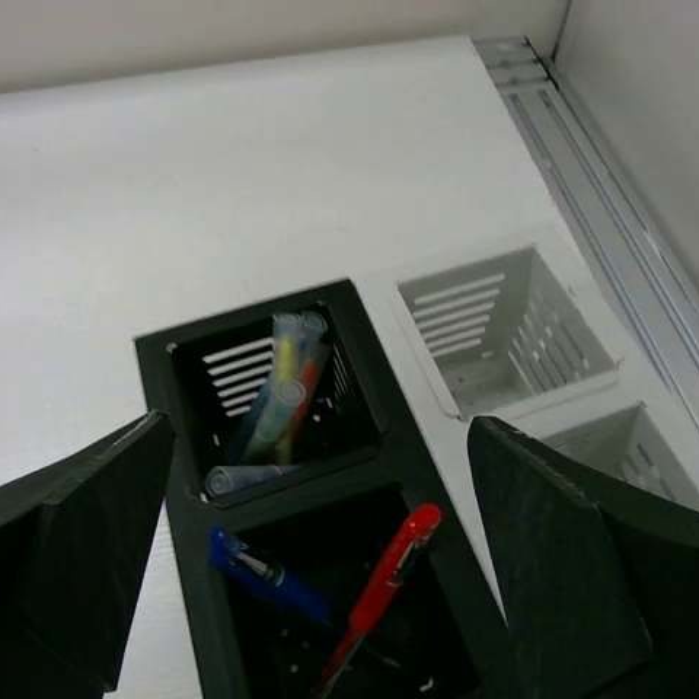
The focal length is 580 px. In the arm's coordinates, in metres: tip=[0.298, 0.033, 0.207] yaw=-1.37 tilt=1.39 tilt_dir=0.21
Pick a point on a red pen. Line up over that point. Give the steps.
Red pen: at (417, 530)
Spot straight below the gripper: (326, 514)
Offset right in the picture: about 0.033 m
Offset up in the picture: about -0.011 m
Picture right, in the arm's axes = (cos(yaw), sin(yaw)) = (cos(-1.37), sin(-1.37)) = (0.199, -0.980)
Picture up, in the arm's axes = (-sin(yaw), cos(yaw)) = (0.980, 0.199)
Move = offset right * picture right + offset up * picture up = 0.033 * (0.199, -0.980) + (-0.011) * (0.980, 0.199) = (-0.004, -0.035) m
New position = tip + move = (0.298, 0.033) + (-0.004, -0.035) = (0.294, -0.002) m
Distance to move = sqrt((-0.004)^2 + (-0.035)^2) = 0.035 m
Already lined up (within 0.02 m)? 0.035 >= 0.02, so no
